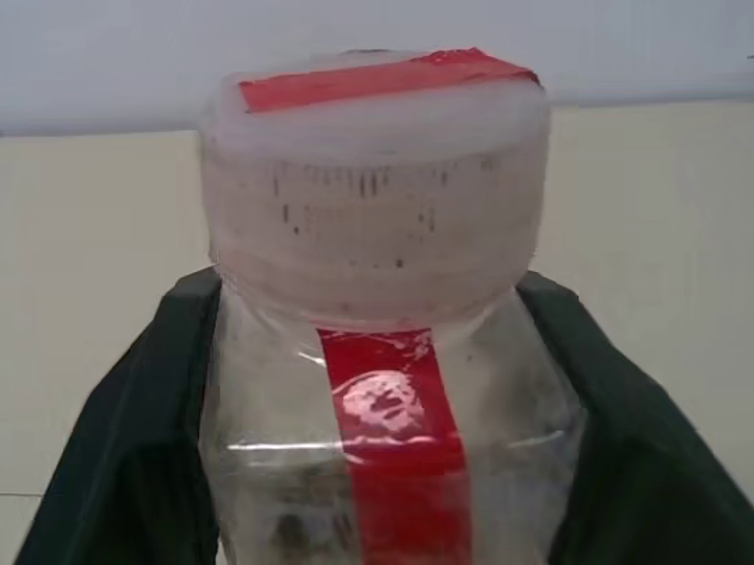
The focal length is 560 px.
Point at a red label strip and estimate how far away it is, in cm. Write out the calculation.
Position in the image: (416, 505)
Opposite edges: (347, 456), (458, 434)
Size in the image = sqrt((458 - 347)^2 + (456 - 434)^2) = 113 px
Real size ≈ 1.2 cm
Distance from the camera = focal length * real size / size in the image = 560 * 1.2 / 113 = 5.9 cm
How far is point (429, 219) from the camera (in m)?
0.057
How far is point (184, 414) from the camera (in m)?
0.061
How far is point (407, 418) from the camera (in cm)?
6.1
